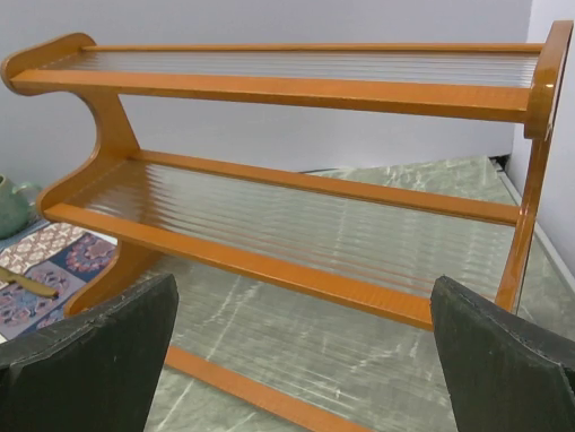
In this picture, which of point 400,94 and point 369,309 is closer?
point 400,94

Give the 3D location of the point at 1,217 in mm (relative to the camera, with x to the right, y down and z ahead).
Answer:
(-475, 3, 765)

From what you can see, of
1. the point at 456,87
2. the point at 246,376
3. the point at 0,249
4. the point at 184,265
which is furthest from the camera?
the point at 0,249

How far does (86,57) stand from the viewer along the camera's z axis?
468mm

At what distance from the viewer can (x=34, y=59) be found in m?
0.460

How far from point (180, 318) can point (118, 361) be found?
0.446m

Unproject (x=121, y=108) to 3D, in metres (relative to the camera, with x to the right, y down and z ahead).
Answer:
(-0.199, -0.130, 0.552)

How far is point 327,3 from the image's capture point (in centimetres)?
61.6

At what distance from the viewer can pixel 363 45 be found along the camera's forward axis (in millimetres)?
339

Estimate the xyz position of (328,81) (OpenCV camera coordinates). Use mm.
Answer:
(26, -86, 287)

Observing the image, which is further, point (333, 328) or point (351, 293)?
point (333, 328)

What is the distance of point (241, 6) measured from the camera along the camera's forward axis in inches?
24.78

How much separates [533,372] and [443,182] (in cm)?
61.9

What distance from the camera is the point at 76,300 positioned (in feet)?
1.816

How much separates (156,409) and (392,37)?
1.847 ft

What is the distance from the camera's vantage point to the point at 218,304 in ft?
1.782

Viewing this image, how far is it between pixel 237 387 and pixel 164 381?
96 mm

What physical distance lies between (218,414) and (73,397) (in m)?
0.373

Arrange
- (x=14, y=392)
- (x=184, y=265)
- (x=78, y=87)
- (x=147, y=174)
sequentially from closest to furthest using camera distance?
1. (x=14, y=392)
2. (x=78, y=87)
3. (x=147, y=174)
4. (x=184, y=265)

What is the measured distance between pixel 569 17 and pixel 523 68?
0.336 meters

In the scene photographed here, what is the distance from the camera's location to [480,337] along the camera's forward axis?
100 mm

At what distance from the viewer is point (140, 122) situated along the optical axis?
0.780 metres

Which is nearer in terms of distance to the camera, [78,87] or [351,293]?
[351,293]
